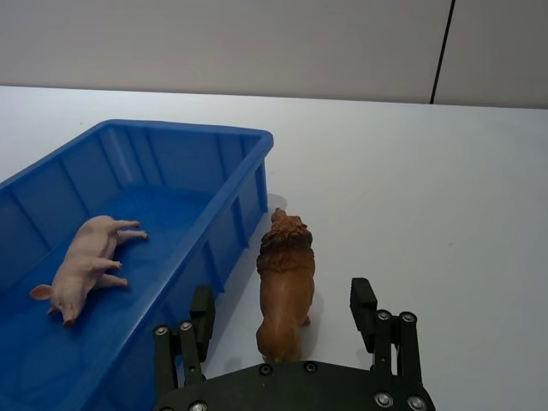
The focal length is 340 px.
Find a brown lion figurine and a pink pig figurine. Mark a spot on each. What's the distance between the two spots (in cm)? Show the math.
Brown lion figurine: at (286, 267), depth ≈ 18.6 cm
Pink pig figurine: at (80, 273), depth ≈ 23.2 cm
Offset in the image plane ≈ 14.1 cm
Depth offset = 23.2 - 18.6 = 4.6 cm
Total distance = √(offset in the image plane² + depth offset²) = √(14.1² + 4.6²) = 14.8 cm
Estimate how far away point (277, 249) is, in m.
0.189
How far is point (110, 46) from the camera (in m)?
0.568
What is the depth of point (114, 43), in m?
0.562
